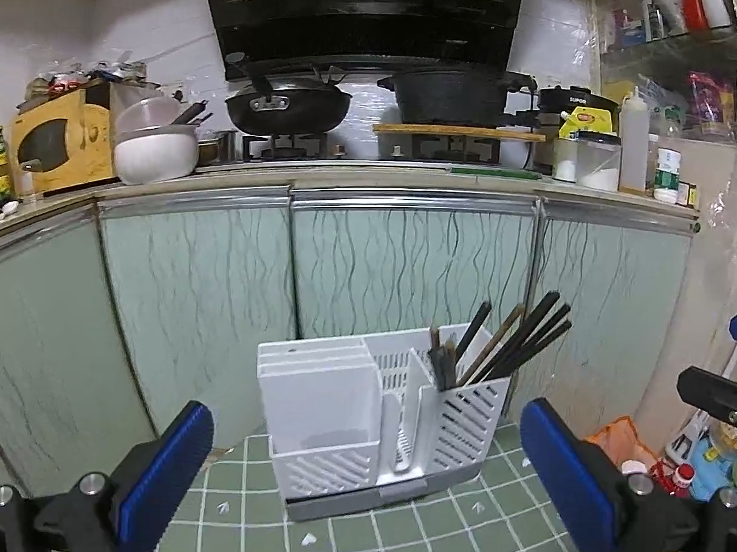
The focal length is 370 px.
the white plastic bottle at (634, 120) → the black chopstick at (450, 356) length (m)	0.757
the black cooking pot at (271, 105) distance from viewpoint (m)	0.720
